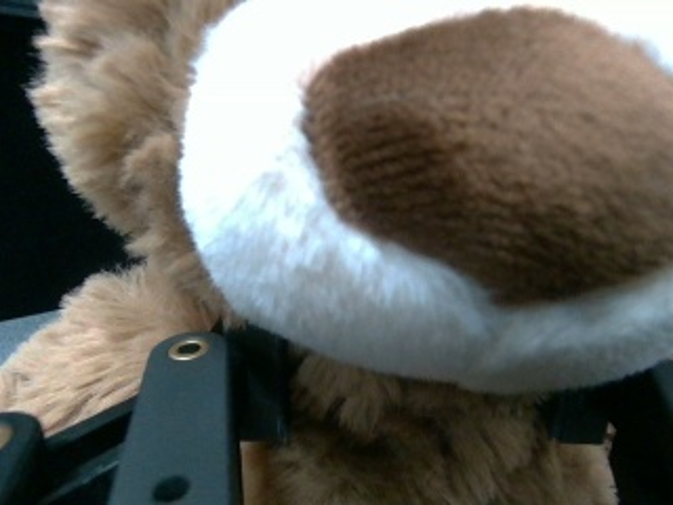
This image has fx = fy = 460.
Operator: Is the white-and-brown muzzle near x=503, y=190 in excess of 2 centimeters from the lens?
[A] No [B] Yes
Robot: B
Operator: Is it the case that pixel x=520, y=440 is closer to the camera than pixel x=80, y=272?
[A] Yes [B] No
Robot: A
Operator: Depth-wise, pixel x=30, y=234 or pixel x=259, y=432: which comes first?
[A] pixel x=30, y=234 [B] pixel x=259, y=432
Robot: B
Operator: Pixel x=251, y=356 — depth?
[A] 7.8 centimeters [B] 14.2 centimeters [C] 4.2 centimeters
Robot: A
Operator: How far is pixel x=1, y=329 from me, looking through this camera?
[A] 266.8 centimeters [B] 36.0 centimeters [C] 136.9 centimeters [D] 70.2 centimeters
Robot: C
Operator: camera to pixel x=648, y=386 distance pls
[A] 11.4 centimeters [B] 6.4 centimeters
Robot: B
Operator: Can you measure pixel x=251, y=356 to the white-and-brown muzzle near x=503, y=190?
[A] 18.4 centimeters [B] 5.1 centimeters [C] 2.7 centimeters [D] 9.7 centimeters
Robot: B
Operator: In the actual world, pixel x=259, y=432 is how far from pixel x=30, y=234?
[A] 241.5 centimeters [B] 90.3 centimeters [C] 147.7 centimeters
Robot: C
